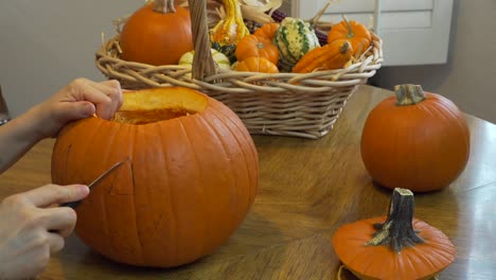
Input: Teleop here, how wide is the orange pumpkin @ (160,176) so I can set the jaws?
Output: 0.3 m
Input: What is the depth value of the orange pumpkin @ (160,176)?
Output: 1.2 m
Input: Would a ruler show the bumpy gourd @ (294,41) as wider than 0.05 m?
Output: yep
